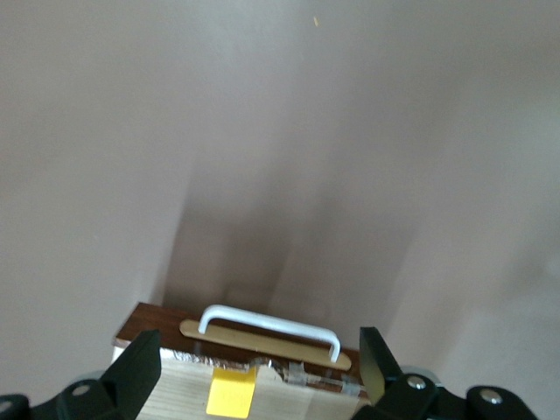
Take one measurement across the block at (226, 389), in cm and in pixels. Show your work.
Physical size ≈ 4.8 cm
Opposite edges: (210, 387), (253, 394)
Size in pixels = √((253 − 210)² + (394 − 387)²) = 44 px
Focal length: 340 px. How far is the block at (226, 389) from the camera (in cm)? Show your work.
Distance = focal length × physical size / size in pixels = 340 × 4.8 / 44 = 37.1 cm
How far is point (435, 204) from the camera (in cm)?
51.7
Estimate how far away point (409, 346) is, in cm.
59.1
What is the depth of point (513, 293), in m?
0.572
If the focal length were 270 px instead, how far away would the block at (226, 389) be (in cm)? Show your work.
Distance = focal length × physical size / size in pixels = 270 × 4.8 / 44 = 29.5 cm
